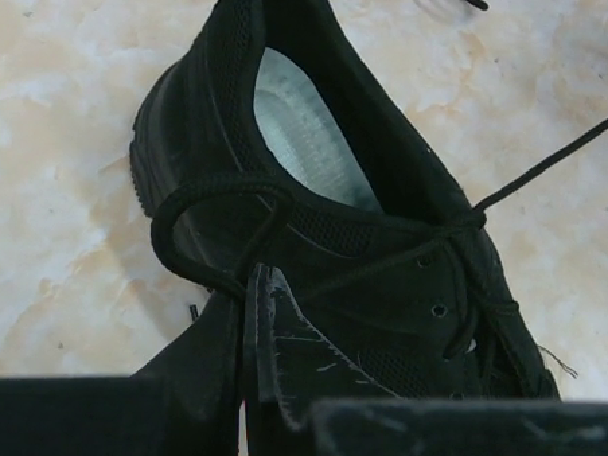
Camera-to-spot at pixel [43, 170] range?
Around 251 millimeters.
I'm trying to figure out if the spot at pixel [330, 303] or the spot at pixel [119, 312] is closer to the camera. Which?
I'd say the spot at pixel [330, 303].
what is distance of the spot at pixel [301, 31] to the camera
Roughly 197 millimeters from the viewpoint.
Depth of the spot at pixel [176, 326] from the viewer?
The depth is 247 millimeters.
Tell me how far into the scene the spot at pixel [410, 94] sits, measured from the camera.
That's 326 millimeters.
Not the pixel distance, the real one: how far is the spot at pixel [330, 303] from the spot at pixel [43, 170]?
Straight line: 150 millimeters.
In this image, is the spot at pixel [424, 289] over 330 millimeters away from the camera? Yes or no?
no
